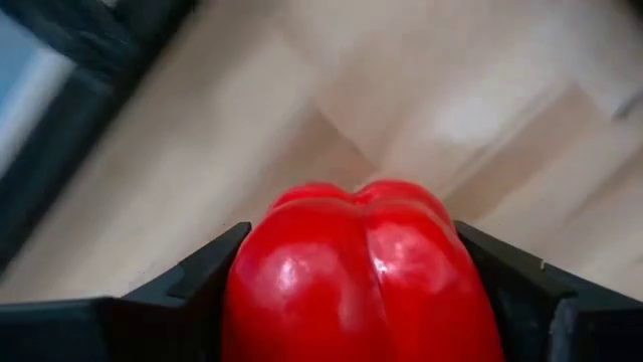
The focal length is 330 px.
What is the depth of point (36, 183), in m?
0.151
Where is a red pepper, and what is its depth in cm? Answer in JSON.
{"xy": [354, 288], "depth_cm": 6.1}
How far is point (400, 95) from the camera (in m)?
0.129
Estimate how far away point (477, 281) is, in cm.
7.0
